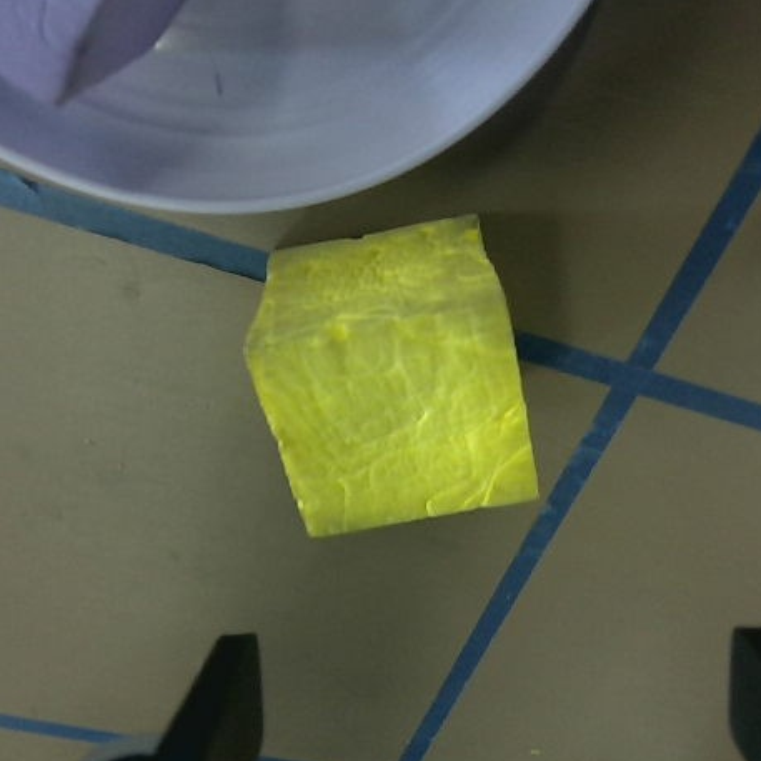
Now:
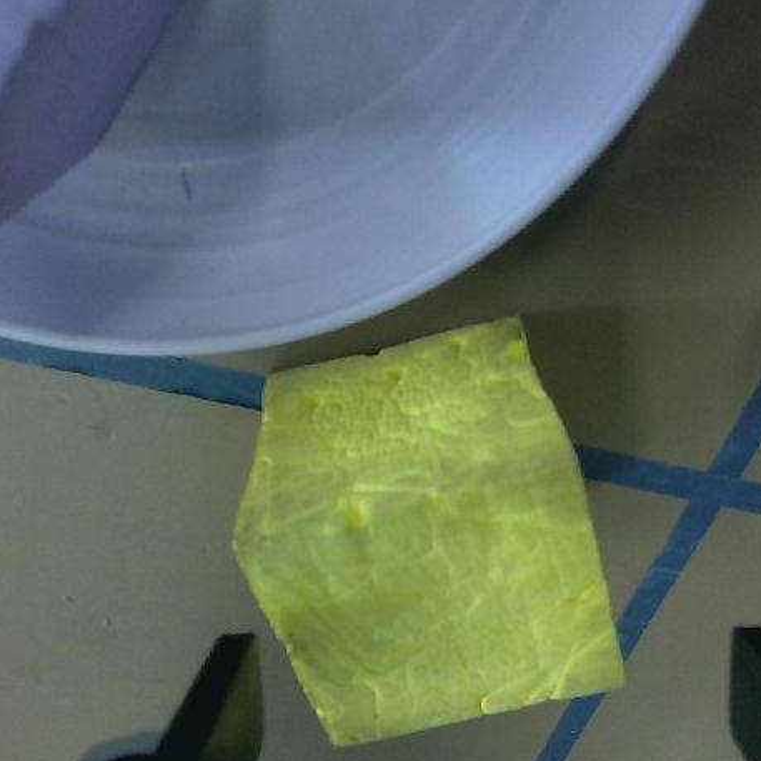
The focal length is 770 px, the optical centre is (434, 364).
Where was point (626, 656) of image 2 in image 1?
[556, 528]
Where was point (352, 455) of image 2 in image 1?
[337, 299]
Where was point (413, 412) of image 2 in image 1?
[387, 273]
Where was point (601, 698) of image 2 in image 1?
[534, 565]
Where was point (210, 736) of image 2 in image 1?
on the gripper
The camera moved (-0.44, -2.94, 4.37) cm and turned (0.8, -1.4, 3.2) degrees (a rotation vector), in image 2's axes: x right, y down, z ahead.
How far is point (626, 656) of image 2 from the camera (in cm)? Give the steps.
Same point in image 1: (556, 528)
Lens distortion: small
Corrected for the turn = (556, 528) rotated by (-0.8, 1.4, -3.2) degrees = (585, 532)
Parallax in y = 532 - 656 = -124 px
Pixels from centre = 532 - 364 = 168 px
Depth = (focal length * move down - pixels from centre * move ahead) / parallax = (770 * (-2.94) - 168 * 4.37) / (-124) = (-2263.8 - 734.16) / (-124) = -2997.96 / (-124) = 24.2 cm
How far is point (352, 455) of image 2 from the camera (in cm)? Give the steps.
Same point in image 1: (337, 299)
Lens distortion: small
Corrected for the turn = (337, 299) rotated by (-0.8, 1.4, -3.2) degrees = (353, 315)
Parallax in y = 315 - 455 = -140 px
Pixels from centre = 315 - 364 = -49 px
Depth = (focal length * move down - pixels from centre * move ahead) / parallax = (770 * (-2.94) - (-49) * 4.37) / (-140) = (-2263.8 - (-214.13)) / (-140) = -2049.67 / (-140) = 14.6 cm
